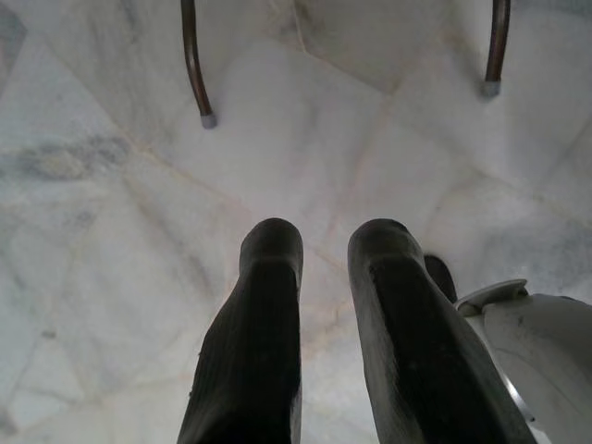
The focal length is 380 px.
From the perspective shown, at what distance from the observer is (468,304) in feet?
1.344

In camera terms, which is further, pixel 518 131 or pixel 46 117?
pixel 46 117

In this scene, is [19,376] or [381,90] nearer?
[381,90]

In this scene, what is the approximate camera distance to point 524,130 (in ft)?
1.752

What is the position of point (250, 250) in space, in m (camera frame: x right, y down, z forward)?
(-0.011, 0.007, 0.087)

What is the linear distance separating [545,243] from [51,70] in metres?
0.854

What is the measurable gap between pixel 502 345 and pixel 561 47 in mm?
473

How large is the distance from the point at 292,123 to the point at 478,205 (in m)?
0.305

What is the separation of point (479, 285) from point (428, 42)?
0.364 meters

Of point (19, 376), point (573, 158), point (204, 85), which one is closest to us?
point (573, 158)

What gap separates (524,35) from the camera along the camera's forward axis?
1.725 feet

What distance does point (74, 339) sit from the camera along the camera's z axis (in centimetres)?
68.4

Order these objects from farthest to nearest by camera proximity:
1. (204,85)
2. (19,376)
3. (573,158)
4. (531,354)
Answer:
(19,376) > (204,85) > (573,158) > (531,354)

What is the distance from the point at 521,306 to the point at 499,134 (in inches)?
14.00

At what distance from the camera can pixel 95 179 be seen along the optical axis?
65.9 centimetres

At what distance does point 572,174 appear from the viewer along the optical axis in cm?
52.8

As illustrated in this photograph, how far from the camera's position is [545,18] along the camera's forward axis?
1.705ft

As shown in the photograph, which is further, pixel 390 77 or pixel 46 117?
pixel 46 117

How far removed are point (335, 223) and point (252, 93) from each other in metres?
0.244

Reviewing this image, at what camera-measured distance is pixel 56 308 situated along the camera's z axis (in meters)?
0.688

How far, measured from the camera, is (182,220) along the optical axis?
0.633 m

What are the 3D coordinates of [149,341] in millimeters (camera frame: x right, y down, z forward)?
(-261, 210, 655)

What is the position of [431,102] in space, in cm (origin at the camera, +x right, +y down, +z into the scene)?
(19.4, -17.5, 55.3)
